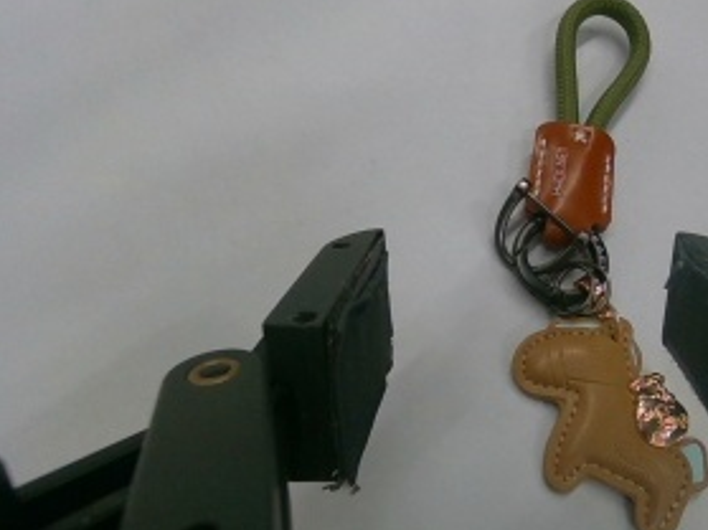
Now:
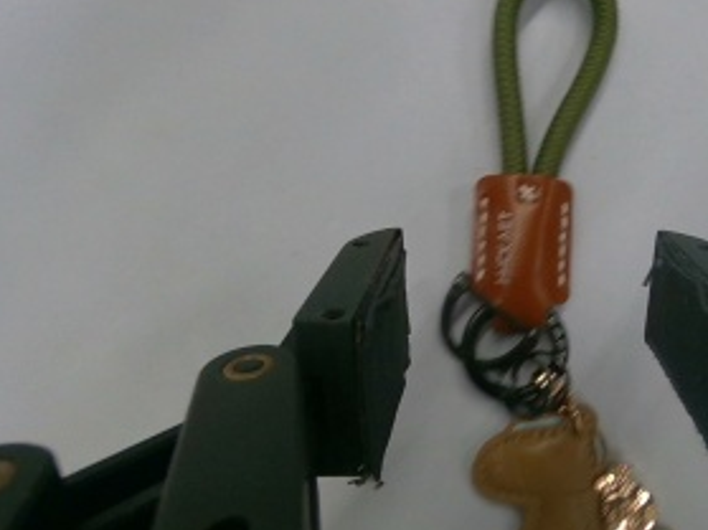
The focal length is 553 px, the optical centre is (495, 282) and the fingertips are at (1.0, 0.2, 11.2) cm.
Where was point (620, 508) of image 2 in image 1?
[655, 410]
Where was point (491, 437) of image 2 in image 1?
[531, 333]
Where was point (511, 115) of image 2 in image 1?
[568, 87]
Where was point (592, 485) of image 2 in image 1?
[628, 386]
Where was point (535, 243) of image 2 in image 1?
[585, 173]
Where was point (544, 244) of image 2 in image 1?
[592, 177]
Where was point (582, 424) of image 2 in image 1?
[619, 330]
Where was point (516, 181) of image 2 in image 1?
[571, 128]
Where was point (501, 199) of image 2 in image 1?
[558, 138]
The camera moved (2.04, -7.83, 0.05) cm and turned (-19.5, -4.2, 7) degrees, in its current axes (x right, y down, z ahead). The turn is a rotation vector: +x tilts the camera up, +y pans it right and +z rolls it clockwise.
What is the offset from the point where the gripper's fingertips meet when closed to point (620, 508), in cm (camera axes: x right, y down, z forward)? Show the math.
Same point in image 1: (655, 410)
Lens distortion: small
Without the rotation = (655, 410) rotated by (19.5, 4.2, -7) degrees = (701, 197)
Disparity in y = 197 − 508 = -311 px
Pixels from centre = 197 − 282 = -85 px
Depth = (focal length × move down − pixels from centre × move ahead) / disparity = (553 × (-7.83) − (-85) × 0.05) / (-311) = (-4329.99 − (-4.25)) / (-311) = -4325.74 / (-311) = 13.9 cm
Right of the camera = (x − centre x) × depth / focal length = (620 − 495) × 13.9 / 553 = 3.1 cm
Down from the camera = (y − centre y) × depth / focal length = (508 − 282) × 13.9 / 553 = 5.7 cm
From the fingertips = (right, down, depth) − fingertips = (3.1, 5.7, 13.9) − (1.0, 0.2, 11.2) = (2.1, 5.5, 2.7) cm
Between the fingers? no
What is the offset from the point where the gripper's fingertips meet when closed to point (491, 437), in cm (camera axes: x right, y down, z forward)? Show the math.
Same point in image 1: (531, 333)
Lens distortion: small
Without the rotation = (531, 333) rotated by (19.5, 4.2, -7) degrees = (568, 134)
Disparity in y = 134 − 437 = -303 px
Pixels from centre = 134 − 282 = -148 px
Depth = (focal length × move down − pixels from centre × move ahead) / disparity = (553 × (-7.83) − (-148) × 0.05) / (-303) = (-4329.99 − (-7.4)) / (-303) = -4322.59 / (-303) = 14.3 cm
Right of the camera = (x − centre x) × depth / focal length = (491 − 495) × 14.3 / 553 = -0.1 cm
Down from the camera = (y − centre y) × depth / focal length = (437 − 282) × 14.3 / 553 = 4.0 cm
From the fingertips = (right, down, depth) − fingertips = (-0.1, 4.0, 14.3) − (1.0, 0.2, 11.2) = (-1.1, 3.8, 3.1) cm
Between the fingers? no
